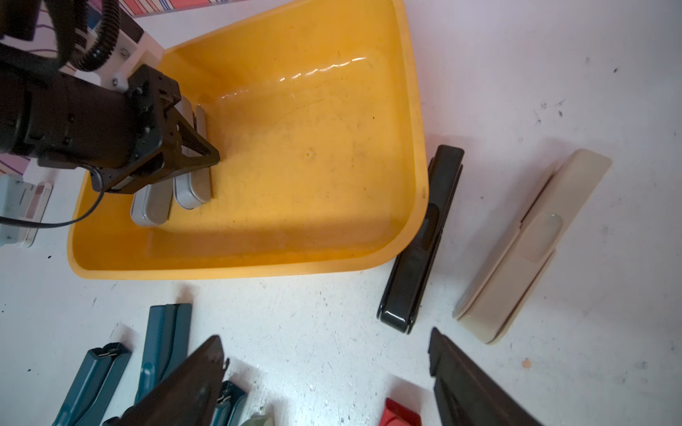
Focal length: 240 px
the depth at the storage box seen at (416, 147)? Roughly is fine.
0.16m.
For my depth test, please say which of the beige pliers seen at (528, 247) and the spot at (241, 365) is the farther object.
The spot at (241, 365).
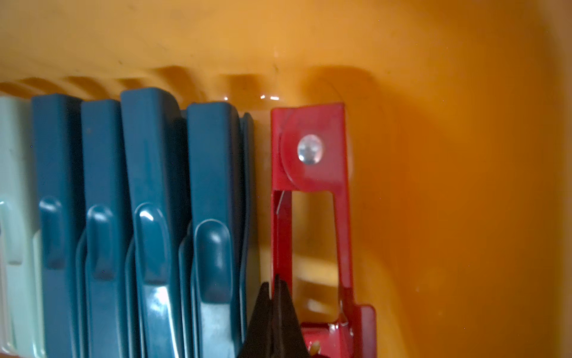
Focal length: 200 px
the depth at the red pruning pliers seen at (309, 149)? Roughly is fine.
0.09m.
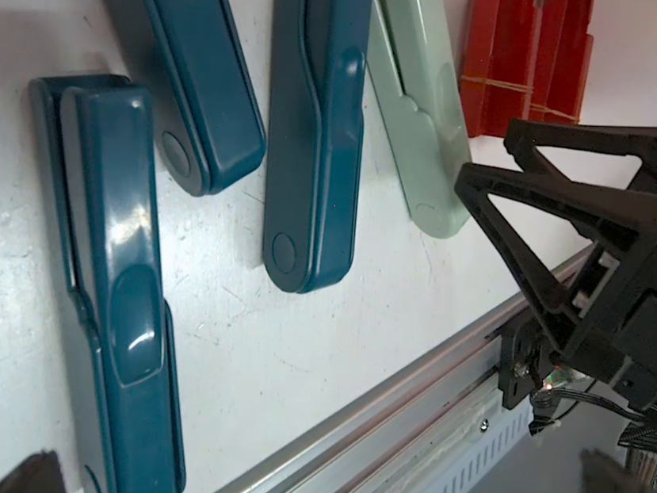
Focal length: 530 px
the depth at the spot at (475, 194)? Roughly is fine.
0.24m.
